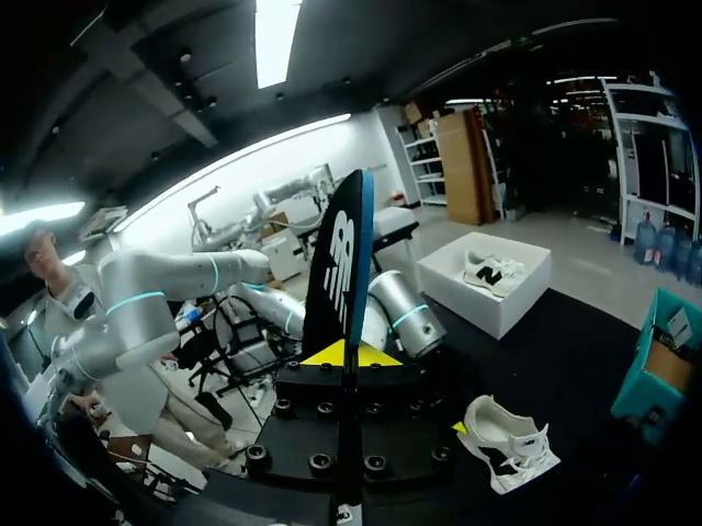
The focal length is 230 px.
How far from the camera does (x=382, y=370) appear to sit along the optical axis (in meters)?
0.083

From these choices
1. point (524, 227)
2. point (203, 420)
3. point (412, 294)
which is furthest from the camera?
point (524, 227)

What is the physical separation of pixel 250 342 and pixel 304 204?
3.249 meters

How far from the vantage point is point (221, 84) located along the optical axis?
2327mm

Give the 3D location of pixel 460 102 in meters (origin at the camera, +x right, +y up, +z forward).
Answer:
(2.326, 3.385, 3.808)

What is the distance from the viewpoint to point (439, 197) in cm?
485.0

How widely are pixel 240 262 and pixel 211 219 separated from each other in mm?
4592

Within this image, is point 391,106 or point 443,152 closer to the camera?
point 443,152

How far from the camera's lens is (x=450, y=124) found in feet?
9.670

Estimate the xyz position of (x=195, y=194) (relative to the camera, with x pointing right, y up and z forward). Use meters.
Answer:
(-3.334, 1.358, 3.986)

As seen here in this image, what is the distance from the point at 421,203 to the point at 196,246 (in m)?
4.885

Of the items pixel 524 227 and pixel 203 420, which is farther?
pixel 524 227

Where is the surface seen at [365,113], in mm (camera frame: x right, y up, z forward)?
(295, 3315, 4569)

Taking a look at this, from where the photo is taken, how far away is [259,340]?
1734mm

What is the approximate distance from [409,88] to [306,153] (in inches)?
104.34

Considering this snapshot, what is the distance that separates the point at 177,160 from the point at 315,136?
10.330 feet

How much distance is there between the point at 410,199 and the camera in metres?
5.213

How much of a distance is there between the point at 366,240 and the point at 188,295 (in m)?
0.433

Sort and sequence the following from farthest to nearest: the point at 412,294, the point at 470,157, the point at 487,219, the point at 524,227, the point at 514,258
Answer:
1. the point at 487,219
2. the point at 470,157
3. the point at 524,227
4. the point at 514,258
5. the point at 412,294

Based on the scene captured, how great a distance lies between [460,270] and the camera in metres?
0.861

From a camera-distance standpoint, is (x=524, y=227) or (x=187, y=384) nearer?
(x=187, y=384)

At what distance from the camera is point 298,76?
319.5cm

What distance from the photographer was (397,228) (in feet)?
5.774
